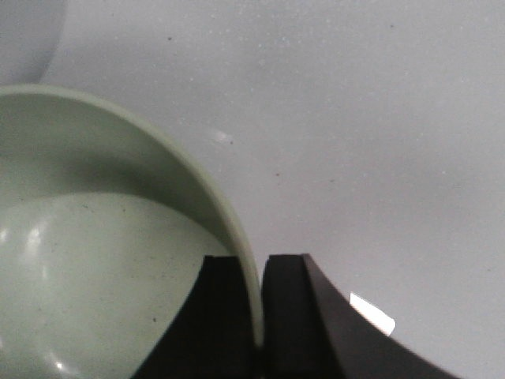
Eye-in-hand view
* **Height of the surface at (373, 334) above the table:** 8.2cm.
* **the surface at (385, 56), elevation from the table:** 0.0cm.
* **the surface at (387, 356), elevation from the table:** 8.9cm.
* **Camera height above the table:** 16.0cm.
